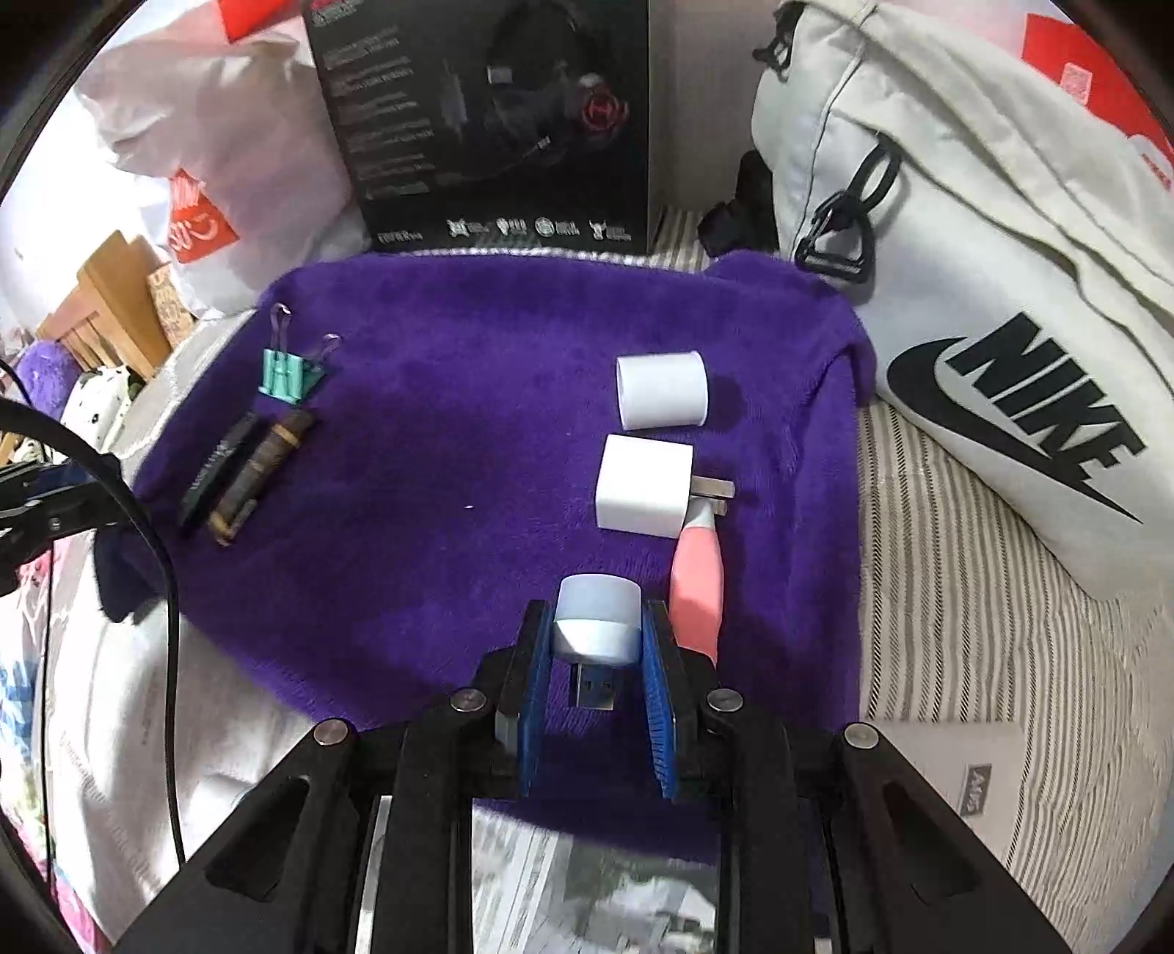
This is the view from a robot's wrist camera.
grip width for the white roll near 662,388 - 33 millimeters
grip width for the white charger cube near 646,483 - 28 millimeters
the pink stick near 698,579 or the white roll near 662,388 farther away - the white roll
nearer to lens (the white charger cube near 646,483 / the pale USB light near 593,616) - the pale USB light
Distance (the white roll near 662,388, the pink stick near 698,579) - 70 millimeters
